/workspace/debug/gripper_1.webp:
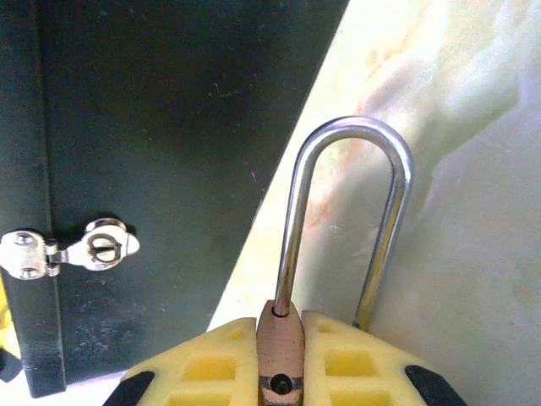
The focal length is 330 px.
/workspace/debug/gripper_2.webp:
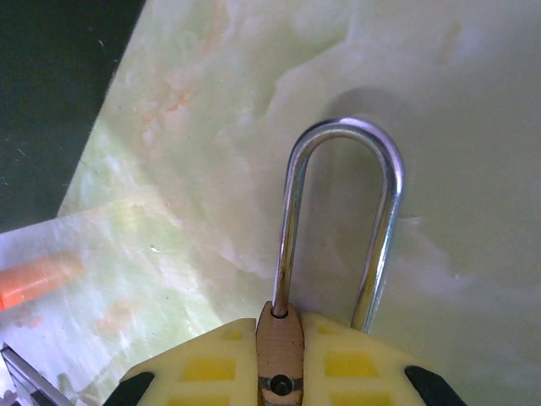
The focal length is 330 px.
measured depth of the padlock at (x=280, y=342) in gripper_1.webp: 7.8 cm.
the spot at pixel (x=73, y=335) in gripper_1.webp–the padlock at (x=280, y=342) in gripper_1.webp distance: 10.5 cm.
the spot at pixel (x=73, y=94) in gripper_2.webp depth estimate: 11.8 cm.
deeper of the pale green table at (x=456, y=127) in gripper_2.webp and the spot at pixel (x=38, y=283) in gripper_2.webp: The spot at pixel (x=38, y=283) in gripper_2.webp.
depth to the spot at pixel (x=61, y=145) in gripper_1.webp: 8.1 cm.
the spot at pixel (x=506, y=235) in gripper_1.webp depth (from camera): 5.7 cm.
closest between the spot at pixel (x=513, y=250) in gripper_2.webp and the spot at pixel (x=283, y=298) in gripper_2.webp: The spot at pixel (x=513, y=250) in gripper_2.webp.
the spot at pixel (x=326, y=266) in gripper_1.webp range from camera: 9.9 cm.
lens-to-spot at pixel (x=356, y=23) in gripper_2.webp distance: 6.4 cm.
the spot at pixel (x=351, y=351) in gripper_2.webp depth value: 7.1 cm.
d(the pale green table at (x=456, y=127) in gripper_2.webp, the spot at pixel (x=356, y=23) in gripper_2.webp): 2.8 cm.
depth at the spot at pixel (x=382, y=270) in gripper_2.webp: 7.4 cm.
